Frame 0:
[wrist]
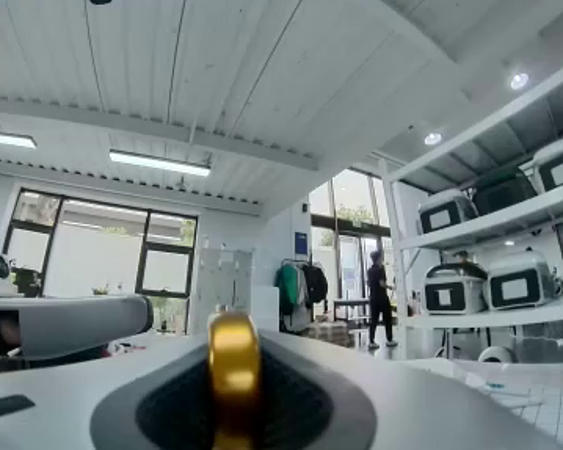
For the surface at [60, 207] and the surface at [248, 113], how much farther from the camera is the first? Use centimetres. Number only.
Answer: 78
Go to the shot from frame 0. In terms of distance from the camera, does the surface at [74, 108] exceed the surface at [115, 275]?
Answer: no
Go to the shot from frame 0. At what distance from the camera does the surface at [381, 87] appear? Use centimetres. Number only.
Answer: 186
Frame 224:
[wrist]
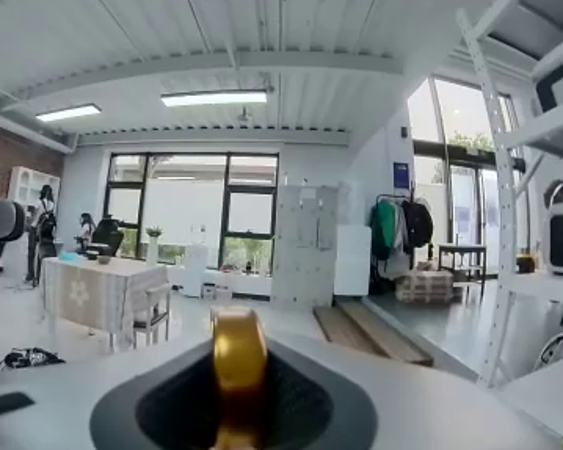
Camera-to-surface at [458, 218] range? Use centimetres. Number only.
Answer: 356
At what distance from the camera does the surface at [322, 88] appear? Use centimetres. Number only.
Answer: 249
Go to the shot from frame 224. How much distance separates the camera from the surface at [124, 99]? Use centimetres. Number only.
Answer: 248
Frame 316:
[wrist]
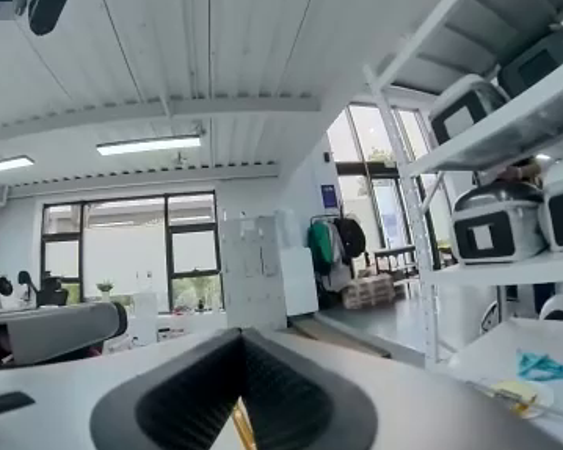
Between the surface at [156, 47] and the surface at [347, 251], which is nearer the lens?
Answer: surface at [156, 47]
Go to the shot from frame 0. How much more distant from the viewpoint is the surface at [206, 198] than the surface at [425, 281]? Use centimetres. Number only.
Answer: 263
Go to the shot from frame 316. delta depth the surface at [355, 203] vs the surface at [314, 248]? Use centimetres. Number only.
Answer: 65
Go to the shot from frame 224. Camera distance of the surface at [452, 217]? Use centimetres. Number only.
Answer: 356
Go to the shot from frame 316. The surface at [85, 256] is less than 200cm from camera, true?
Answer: no
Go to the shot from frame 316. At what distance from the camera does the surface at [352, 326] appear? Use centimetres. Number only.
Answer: 235
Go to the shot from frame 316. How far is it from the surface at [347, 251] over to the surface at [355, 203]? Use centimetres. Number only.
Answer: 117
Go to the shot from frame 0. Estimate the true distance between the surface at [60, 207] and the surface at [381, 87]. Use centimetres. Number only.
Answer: 474
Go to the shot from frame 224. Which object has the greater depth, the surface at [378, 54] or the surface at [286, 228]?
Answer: surface at [286, 228]
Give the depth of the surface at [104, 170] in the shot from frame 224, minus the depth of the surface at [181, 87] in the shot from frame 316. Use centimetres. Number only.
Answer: 170
